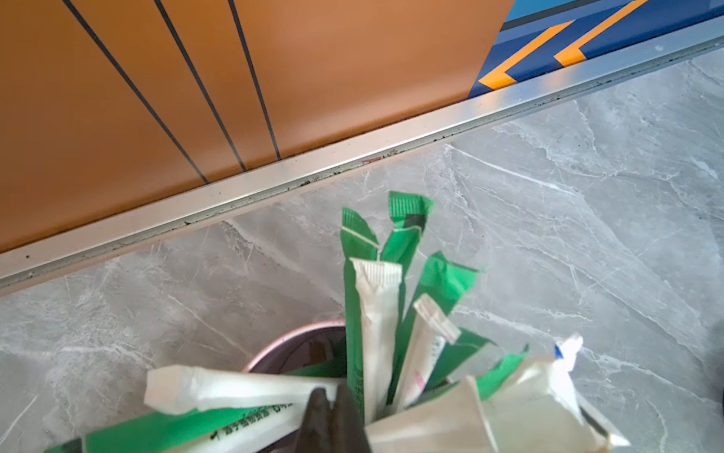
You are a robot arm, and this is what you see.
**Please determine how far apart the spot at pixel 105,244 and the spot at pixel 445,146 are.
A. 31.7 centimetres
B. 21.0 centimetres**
A. 31.7 centimetres

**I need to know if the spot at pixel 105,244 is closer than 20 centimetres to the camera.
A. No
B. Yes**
A. No

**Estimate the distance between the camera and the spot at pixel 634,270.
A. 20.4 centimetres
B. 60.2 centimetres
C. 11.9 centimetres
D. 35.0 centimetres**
D. 35.0 centimetres

